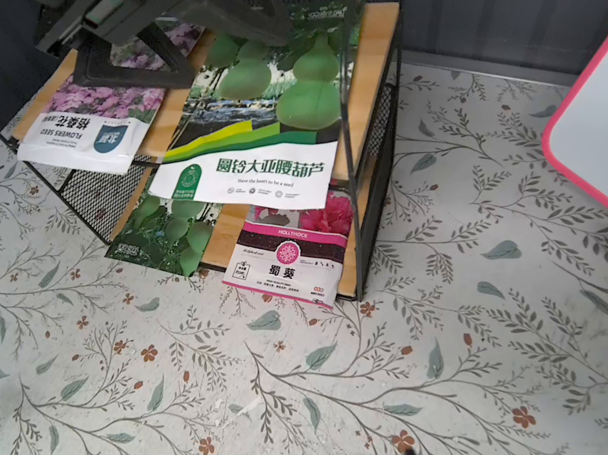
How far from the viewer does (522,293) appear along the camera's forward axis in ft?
1.16

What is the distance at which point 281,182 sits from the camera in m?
0.24

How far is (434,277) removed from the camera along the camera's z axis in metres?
0.37

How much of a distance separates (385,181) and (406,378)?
18.2 cm

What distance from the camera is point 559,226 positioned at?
1.247ft

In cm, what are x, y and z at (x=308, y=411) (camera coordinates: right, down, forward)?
(0.2, 14.8, 32.5)

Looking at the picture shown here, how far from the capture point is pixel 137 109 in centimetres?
28.6

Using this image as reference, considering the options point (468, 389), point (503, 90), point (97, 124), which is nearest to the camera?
point (97, 124)

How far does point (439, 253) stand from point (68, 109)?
0.34 meters

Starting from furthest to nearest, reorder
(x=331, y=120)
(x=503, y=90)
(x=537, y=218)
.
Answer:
(x=503, y=90)
(x=537, y=218)
(x=331, y=120)

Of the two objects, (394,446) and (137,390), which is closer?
(394,446)

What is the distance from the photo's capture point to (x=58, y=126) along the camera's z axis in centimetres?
29.1

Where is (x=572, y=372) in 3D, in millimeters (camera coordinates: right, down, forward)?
(209, 108, 315)

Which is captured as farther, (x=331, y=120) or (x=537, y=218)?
(x=537, y=218)

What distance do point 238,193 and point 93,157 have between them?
0.379ft

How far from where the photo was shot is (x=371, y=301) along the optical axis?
14.58 inches

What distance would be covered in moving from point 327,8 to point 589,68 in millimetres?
203

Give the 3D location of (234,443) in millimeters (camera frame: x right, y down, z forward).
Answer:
(-60, 173, 318)

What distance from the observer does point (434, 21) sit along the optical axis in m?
0.53

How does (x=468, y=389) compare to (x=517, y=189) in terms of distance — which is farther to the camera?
(x=517, y=189)

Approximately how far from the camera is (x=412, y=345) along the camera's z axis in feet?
1.13

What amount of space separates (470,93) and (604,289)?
0.799 feet

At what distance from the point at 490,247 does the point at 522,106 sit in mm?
174
